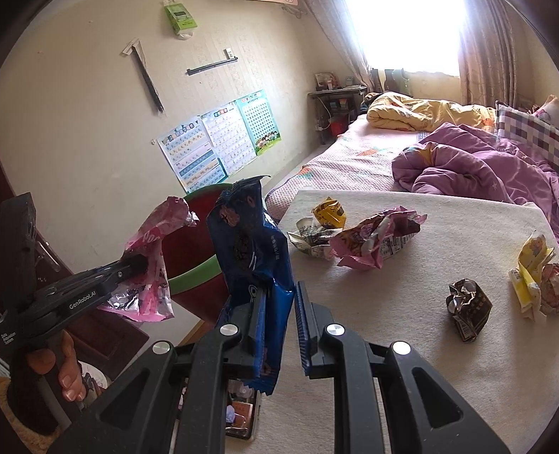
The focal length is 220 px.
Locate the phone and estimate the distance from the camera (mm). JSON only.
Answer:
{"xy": [241, 415], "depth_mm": 148}

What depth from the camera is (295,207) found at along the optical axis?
0.381 m

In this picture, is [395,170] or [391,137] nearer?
[395,170]

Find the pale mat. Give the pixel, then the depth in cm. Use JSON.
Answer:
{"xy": [403, 298], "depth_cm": 20.2}

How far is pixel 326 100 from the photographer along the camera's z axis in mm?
2414

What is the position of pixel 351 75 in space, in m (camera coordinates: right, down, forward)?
(0.890, -1.896, 2.128)

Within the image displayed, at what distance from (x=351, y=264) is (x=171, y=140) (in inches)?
57.71

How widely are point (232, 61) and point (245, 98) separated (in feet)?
1.254

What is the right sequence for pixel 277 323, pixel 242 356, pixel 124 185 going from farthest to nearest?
pixel 124 185
pixel 277 323
pixel 242 356

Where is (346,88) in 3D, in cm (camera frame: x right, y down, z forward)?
(78.7, -164.4, 211.7)

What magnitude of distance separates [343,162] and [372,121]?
2.111ft

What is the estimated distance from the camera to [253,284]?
0.111 m

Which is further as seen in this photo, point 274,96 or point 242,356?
point 274,96

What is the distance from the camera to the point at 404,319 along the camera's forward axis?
0.183m

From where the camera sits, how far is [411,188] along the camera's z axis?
783mm

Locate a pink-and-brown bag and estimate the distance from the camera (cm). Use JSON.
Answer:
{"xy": [374, 241], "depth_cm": 19.7}

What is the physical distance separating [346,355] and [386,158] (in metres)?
1.241

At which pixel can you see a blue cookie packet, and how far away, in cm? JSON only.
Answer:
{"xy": [254, 245], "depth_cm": 11.1}

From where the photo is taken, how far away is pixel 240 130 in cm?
170.7

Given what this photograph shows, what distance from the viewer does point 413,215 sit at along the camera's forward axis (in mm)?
235

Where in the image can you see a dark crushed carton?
(468, 308)

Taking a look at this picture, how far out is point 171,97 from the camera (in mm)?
1172
